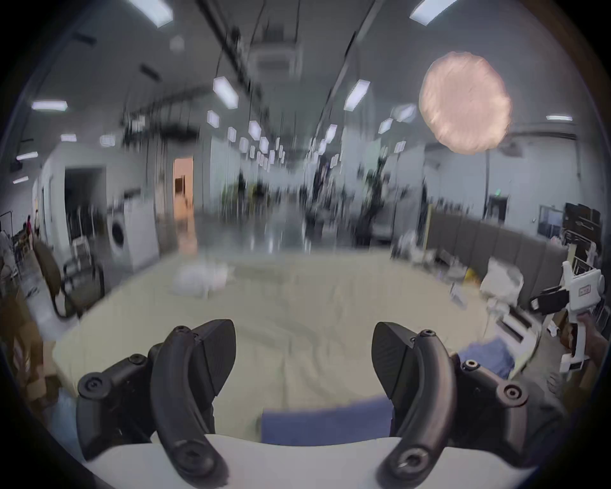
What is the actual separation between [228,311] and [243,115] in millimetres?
7935

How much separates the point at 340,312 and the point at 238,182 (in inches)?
281.49

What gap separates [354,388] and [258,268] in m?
0.743

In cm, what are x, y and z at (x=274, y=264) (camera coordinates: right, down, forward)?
(-17.5, 10.6, 98.7)

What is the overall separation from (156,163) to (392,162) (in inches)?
327.42

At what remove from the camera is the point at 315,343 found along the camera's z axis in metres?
0.453

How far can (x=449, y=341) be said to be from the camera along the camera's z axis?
0.398m

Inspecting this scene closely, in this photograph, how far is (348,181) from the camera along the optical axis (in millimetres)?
6082

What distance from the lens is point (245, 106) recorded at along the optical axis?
568.2cm

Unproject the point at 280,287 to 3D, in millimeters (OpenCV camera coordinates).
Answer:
(-109, 181, 746)

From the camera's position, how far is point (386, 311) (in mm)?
589

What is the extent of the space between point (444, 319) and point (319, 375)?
0.508 m

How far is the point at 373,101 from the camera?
5.167 metres

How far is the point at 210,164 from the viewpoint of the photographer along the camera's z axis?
6.007 meters

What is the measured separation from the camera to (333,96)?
4.732 metres

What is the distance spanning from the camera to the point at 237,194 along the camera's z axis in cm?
655.2

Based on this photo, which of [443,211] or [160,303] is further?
[443,211]

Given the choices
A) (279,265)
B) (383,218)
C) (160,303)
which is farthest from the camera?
(383,218)

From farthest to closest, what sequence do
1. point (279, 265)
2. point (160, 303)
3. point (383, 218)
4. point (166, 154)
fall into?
point (166, 154) > point (383, 218) > point (279, 265) > point (160, 303)

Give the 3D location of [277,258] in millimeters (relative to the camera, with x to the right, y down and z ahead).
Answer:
(-169, 81, 1081)

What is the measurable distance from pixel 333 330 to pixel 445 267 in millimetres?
821

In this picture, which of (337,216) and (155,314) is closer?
(155,314)

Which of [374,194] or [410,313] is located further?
[374,194]
